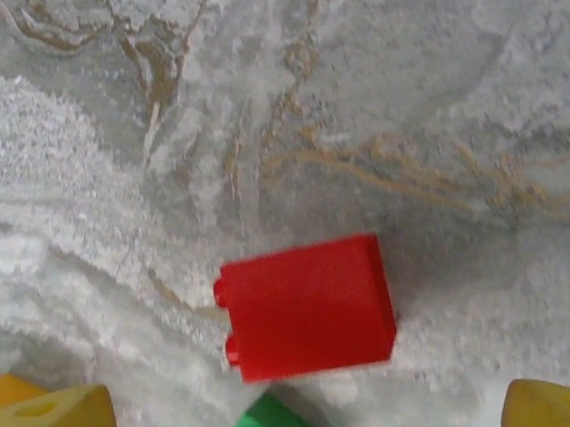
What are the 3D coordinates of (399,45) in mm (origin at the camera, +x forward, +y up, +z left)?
(147, 51, -35)

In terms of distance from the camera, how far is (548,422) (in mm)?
76

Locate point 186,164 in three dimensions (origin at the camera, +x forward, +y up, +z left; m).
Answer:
(0.165, 0.016, 0.033)

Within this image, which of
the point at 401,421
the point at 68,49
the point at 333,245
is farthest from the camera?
the point at 68,49

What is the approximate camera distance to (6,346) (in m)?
0.183

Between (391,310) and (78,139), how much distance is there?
0.406 ft

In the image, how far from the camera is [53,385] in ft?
0.582

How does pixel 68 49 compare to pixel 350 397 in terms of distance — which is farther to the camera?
pixel 68 49

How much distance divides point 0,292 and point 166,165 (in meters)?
0.083

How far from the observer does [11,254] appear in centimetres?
18.4

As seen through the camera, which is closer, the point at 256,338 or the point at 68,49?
the point at 256,338

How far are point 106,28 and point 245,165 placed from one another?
72mm

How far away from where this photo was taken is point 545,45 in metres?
0.136

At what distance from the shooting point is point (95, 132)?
6.89 inches

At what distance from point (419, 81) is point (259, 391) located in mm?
109

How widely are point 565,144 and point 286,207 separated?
0.083m

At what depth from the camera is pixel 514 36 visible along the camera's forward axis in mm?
138

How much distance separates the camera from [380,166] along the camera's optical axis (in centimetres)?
14.7

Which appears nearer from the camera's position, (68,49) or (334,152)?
(334,152)

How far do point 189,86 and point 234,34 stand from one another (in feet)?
0.075

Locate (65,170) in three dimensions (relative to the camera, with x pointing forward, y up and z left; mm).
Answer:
(178, 15, 79)

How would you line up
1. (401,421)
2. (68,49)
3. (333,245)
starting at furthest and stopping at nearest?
(68,49), (401,421), (333,245)

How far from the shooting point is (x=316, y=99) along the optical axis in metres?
0.154
